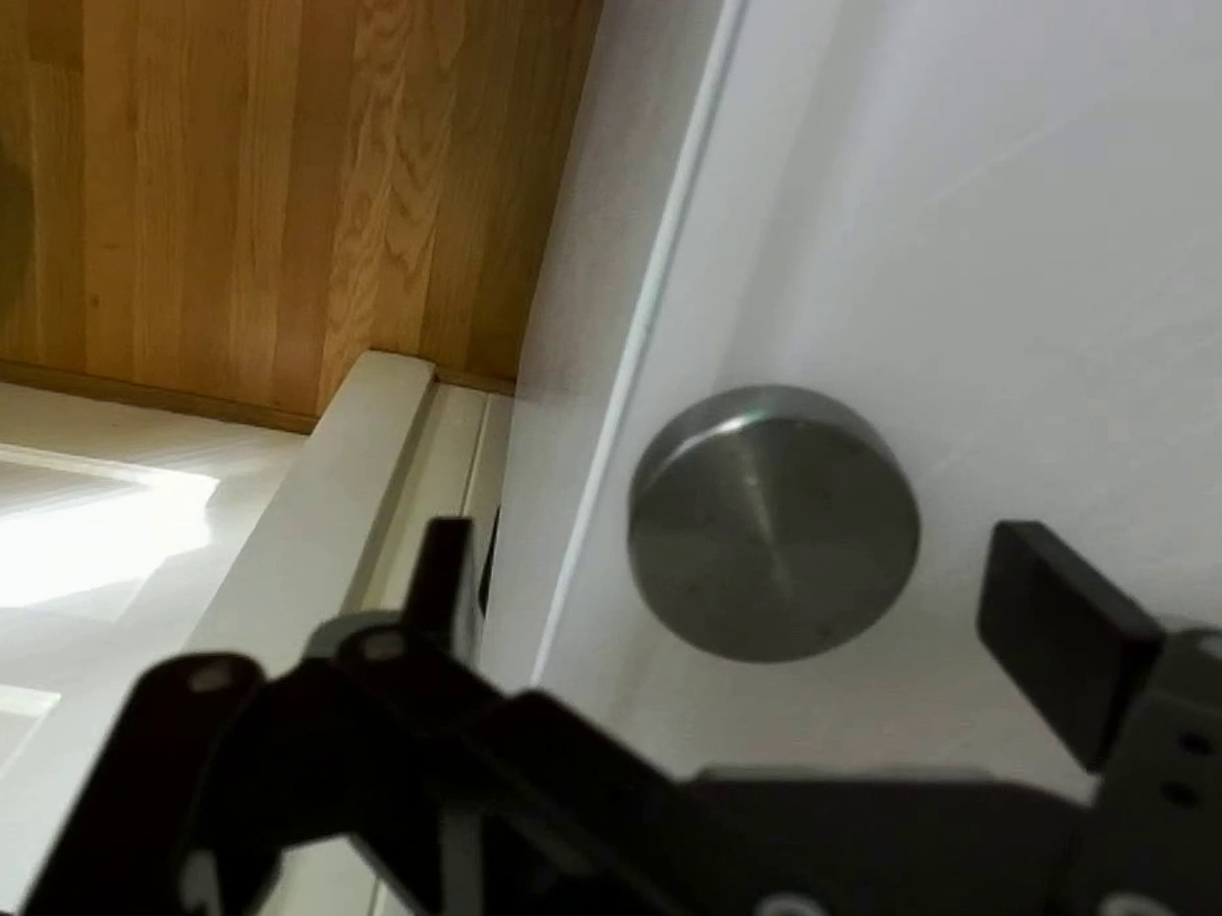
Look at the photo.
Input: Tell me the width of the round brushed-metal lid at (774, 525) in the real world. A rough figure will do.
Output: About 0.04 meters.
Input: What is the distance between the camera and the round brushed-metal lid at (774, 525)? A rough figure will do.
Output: That's 0.15 meters.
